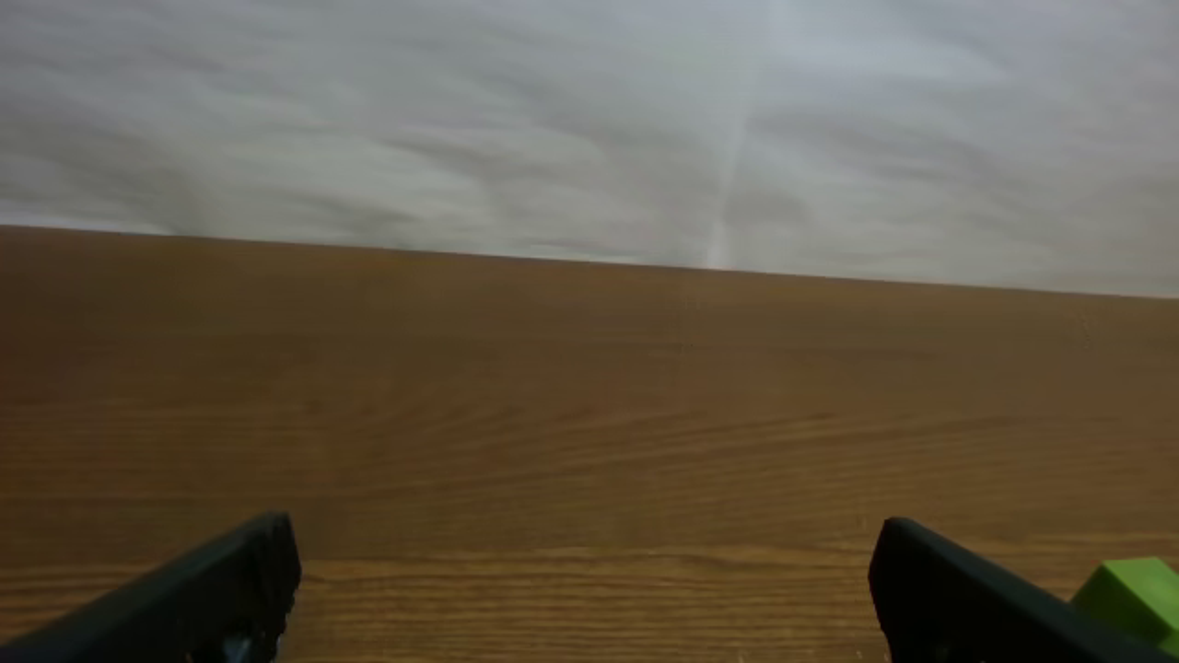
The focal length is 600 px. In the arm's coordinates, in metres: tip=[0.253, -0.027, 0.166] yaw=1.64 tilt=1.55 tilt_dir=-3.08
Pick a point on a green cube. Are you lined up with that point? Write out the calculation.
Green cube: pixel (1139, 595)
Spot straight below the gripper: below the image
Offset right in the image ≈ 0.202 m
Offset up in the image ≈ 0.083 m
Image right, in the arm's axes = (cos(yaw), sin(yaw)) = (cos(1.64), sin(1.64)) = (-0.069, 0.998)
Image up, in the arm's axes = (-sin(yaw), cos(yaw)) = (-0.998, -0.069)
Move = offset right · image right + offset up · image up = 0.202 · (-0.069, 0.998) + 0.083 · (-0.998, -0.069) = (-0.097, 0.196) m
New position = tip + move = (0.253, -0.027) + (-0.097, 0.196) = (0.156, 0.169) m
Length of the move = √((-0.097)² + 0.196²) = 0.219 m
Lined up (within 0.02 m)? 0.219 ≥ 0.02, so no
